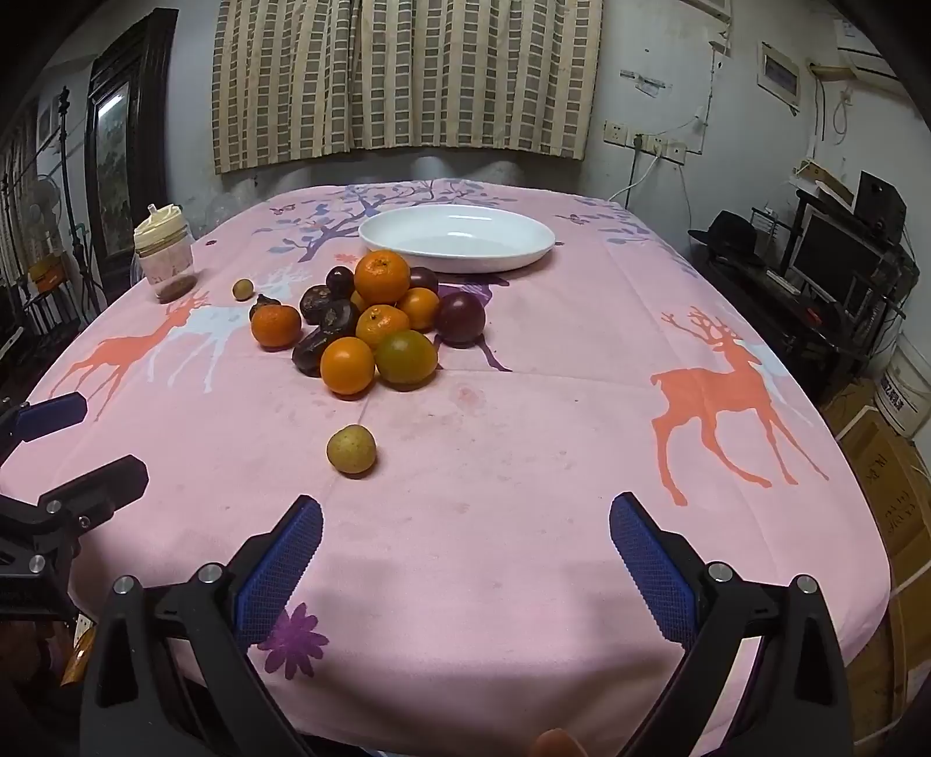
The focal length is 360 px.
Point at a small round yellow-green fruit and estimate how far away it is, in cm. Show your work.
Pixel: (350, 448)
Endpoints: (340, 431), (365, 471)
Size in pixels = sqrt((365 - 340)^2 + (471 - 431)^2) = 47 px
Real size ≈ 2.5 cm
Distance from the camera = focal length * real size / size in pixels = 360 * 2.5 / 47 = 19.1 cm
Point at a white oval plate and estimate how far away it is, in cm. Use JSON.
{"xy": [441, 237], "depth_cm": 47.1}
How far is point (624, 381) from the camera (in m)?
0.25
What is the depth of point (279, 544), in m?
0.08
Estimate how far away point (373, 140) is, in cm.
90.2
